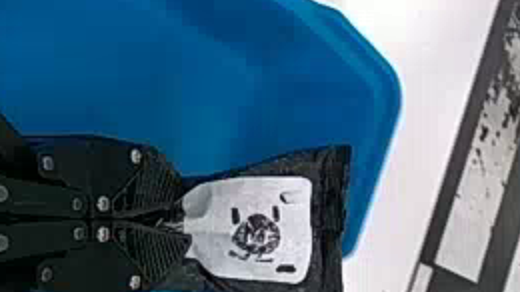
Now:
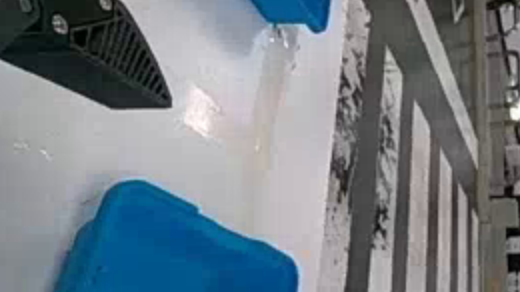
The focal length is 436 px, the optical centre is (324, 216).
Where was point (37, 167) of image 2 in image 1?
out of view
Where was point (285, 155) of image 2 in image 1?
out of view
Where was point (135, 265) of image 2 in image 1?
[119, 11]
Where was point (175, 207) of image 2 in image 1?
out of view
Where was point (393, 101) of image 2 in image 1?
out of view
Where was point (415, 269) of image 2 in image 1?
out of view
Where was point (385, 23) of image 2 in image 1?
out of view
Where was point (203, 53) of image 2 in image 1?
out of view
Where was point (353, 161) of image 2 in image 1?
out of view
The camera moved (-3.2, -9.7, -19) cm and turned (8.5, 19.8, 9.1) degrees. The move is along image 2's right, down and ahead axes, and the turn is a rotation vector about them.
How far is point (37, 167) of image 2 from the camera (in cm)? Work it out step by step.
In image 1: out of view, so can't triangulate
Depth by eye: about 31.7 cm
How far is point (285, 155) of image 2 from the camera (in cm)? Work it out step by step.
In image 1: out of view, so can't triangulate
Depth by eye: about 60.9 cm
